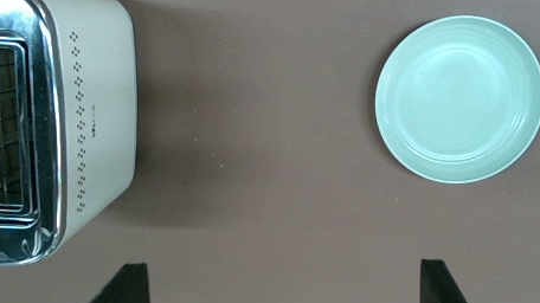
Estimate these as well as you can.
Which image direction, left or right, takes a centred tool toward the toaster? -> Left.
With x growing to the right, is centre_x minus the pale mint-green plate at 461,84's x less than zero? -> Yes.
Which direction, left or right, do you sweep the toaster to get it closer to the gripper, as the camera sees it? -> Right.
